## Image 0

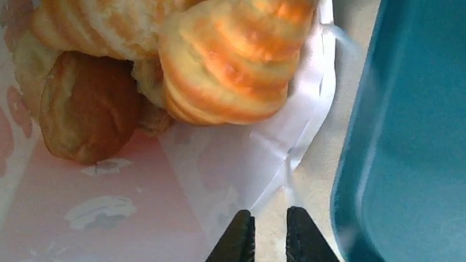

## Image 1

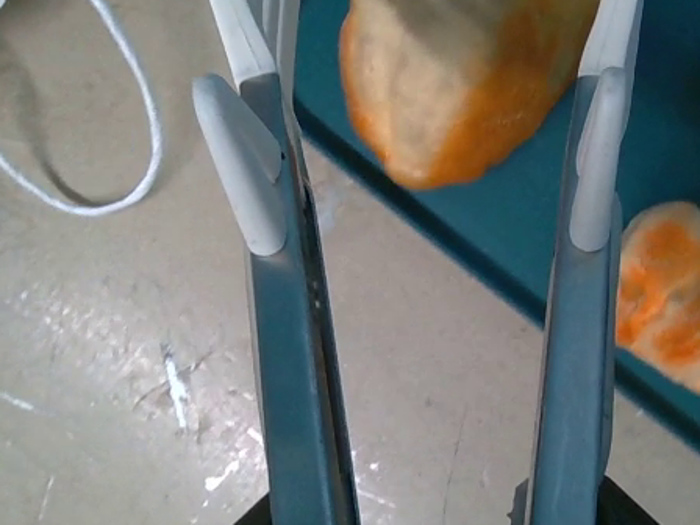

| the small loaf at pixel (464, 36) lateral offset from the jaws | 6 mm right |
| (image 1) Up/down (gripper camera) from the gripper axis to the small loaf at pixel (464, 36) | up |
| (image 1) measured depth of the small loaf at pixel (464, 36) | 202 mm |
